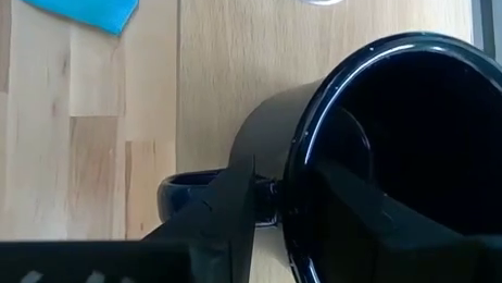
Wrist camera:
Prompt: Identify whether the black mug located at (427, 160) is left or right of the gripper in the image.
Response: Right.

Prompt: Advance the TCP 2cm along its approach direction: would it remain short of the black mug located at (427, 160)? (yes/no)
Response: Yes.

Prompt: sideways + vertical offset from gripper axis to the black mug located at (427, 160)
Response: Right: 6.7cm, down: 2.0cm.

